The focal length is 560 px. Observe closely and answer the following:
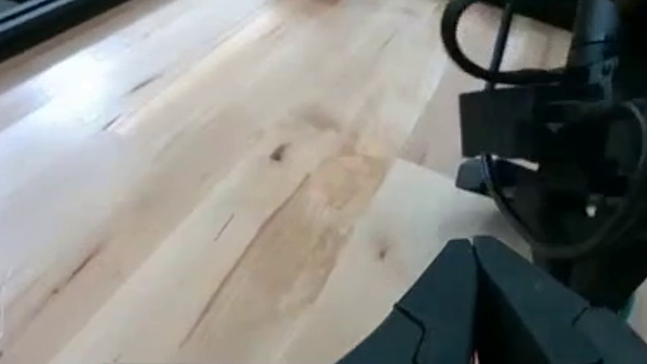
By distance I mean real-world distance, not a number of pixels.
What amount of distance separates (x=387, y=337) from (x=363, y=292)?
24.2 centimetres

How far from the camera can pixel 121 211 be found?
332 millimetres

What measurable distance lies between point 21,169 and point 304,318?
0.617ft

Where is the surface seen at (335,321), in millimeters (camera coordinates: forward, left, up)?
(289, -7, -71)

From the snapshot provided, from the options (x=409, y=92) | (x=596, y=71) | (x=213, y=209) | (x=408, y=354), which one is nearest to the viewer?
(x=408, y=354)

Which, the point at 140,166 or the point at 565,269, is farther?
the point at 140,166

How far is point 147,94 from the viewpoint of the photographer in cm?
41.8

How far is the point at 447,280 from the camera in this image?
0.269 ft

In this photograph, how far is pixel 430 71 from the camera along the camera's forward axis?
0.494m

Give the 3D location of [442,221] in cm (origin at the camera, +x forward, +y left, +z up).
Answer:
(35.1, -7.7, -2.5)

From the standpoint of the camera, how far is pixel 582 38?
0.258 m

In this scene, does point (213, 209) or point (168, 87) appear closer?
point (213, 209)

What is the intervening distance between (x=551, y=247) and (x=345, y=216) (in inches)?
5.23

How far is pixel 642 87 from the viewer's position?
243 millimetres

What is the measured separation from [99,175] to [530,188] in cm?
24.8

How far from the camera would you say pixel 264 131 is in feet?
1.315

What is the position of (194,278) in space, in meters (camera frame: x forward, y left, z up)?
(0.303, 0.065, -0.049)

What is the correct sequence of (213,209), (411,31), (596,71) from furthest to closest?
(411,31), (213,209), (596,71)

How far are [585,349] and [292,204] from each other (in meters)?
0.295

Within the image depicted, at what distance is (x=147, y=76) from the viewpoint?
1.429 feet

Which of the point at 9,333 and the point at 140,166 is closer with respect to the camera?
the point at 9,333

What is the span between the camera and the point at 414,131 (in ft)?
1.383

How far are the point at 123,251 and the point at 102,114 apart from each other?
12.4cm
